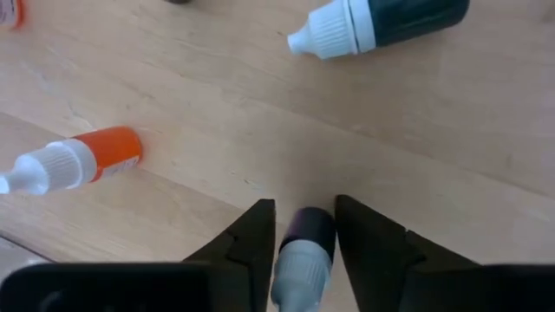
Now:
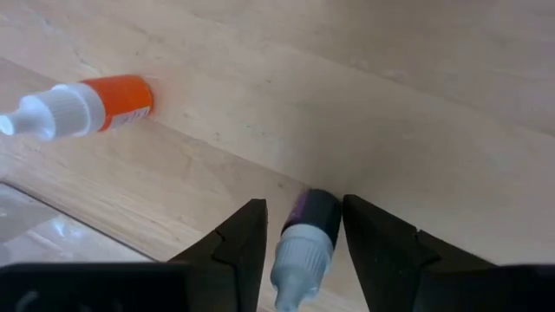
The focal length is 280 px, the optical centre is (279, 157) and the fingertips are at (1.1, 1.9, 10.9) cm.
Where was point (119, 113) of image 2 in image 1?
[109, 164]
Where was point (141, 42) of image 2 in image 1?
[132, 97]
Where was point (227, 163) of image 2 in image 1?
[214, 208]
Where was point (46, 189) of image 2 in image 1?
[32, 235]
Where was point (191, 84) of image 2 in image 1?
[178, 135]
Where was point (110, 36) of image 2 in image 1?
[103, 92]
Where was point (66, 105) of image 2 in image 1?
[59, 161]
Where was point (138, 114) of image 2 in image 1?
[127, 164]
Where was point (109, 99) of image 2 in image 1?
[101, 152]
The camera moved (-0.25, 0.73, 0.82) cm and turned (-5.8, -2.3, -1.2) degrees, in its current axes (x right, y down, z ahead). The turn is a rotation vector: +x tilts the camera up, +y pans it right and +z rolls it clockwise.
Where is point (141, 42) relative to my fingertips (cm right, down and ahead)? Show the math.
Same point in image 1: (132, 97)
Lens distortion: small
Corrected for the turn = (132, 97) rotated by (5.8, 2.3, 1.2) degrees = (144, 65)
Shift in y = 65 - 42 = 23 px
Pixels from centre = 65 - 157 = -92 px
Depth = (focal length * move down - pixels from centre * move ahead) / shift = (280 * 0.73 - (-92) * 0.82) / 23 = (204.4 - (-75.44)) / 23 = 279.84 / 23 = 12.2 cm
Right of the camera = (x - centre x) * depth / focal length = (141 - 279) * 12.2 / 280 = -6.0 cm
Down from the camera = (y - centre y) * depth / focal length = (42 - 157) * 12.2 / 280 = -5.0 cm
From the fingertips = (right, down, depth) - fingertips = (-6.0, -5.0, 12.2) - (1.1, 1.9, 10.9) = (-7.1, -6.9, 1.3) cm
Between the fingers? no
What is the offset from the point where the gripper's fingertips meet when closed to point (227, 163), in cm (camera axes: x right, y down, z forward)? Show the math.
Same point in image 1: (214, 208)
Lens distortion: small
Corrected for the turn = (214, 208) rotated by (5.8, 2.3, 1.2) degrees = (226, 178)
Shift in y = 178 - 163 = 15 px
Pixels from centre = 178 - 157 = 21 px
Depth = (focal length * move down - pixels from centre * move ahead) / shift = (280 * 0.73 - 21 * 0.82) / 15 = (204.4 - 17.22) / 15 = 187.18 / 15 = 12.5 cm
Right of the camera = (x - centre x) * depth / focal length = (227 - 279) * 12.5 / 280 = -2.3 cm
Down from the camera = (y - centre y) * depth / focal length = (163 - 157) * 12.5 / 280 = 0.3 cm
From the fingertips = (right, down, depth) - fingertips = (-2.3, 0.3, 12.5) - (1.1, 1.9, 10.9) = (-3.4, -1.6, 1.6) cm
Between the fingers? no
